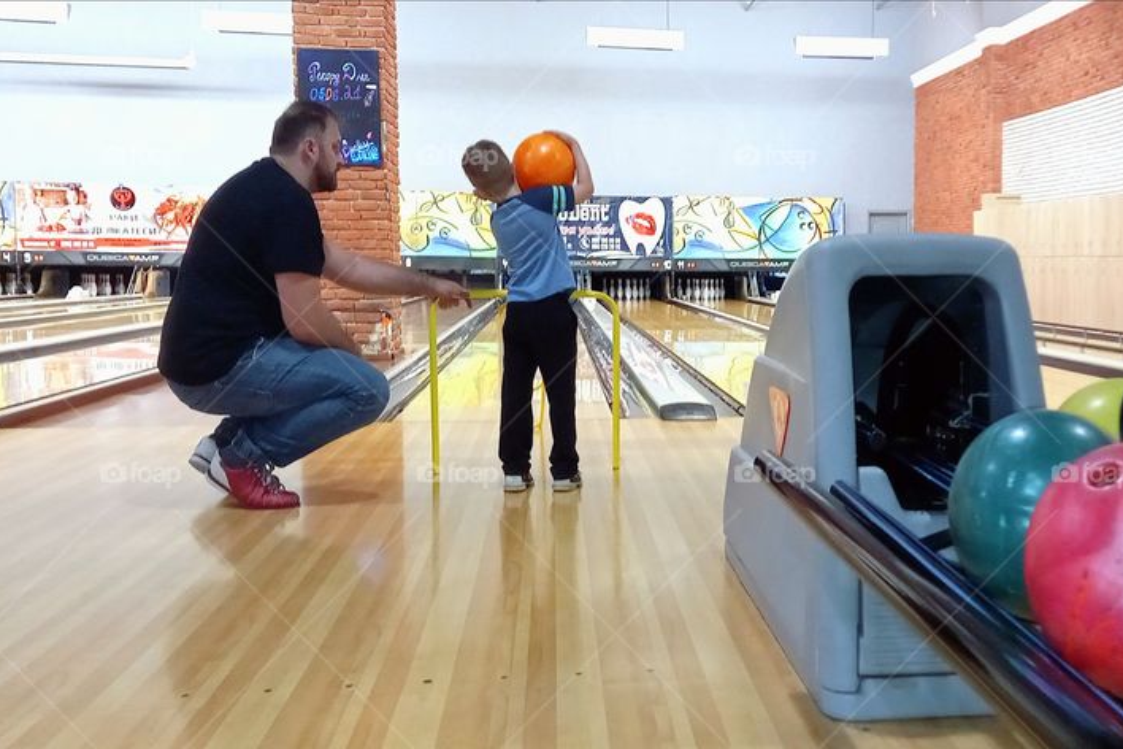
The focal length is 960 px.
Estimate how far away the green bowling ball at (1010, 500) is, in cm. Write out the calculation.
Edges: (1073, 414), (986, 596)
True size ~ 20.5 cm
Size in the image = sqrt((1073 - 986)**2 + (596 - 414)**2) = 202 px
Depth = focal length * true size / size in the image = 960 * 20.5 / 202 = 97.4 cm
